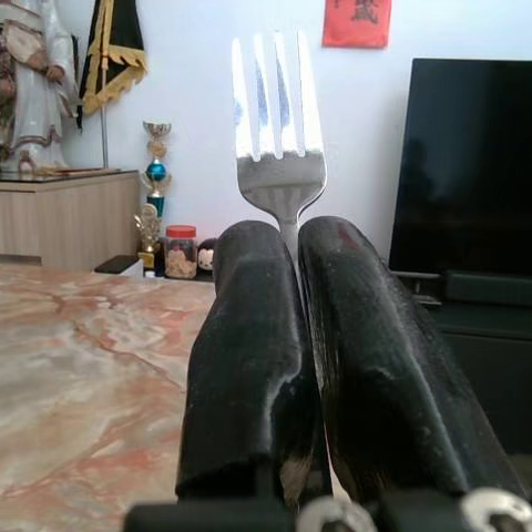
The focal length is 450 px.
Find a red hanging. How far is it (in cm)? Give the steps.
Position in the image: (354, 23)
Edges: (324, 24), (389, 24)
Apparent size = 389 − 324 = 65 px
Real size ≈ 19.3 cm
Depth = focal length × real size ÷ apparent size = 450 × 19.3 ÷ 65 = 133.6 cm
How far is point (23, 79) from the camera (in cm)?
130.0
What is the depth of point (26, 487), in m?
0.341
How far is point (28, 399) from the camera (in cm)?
45.9
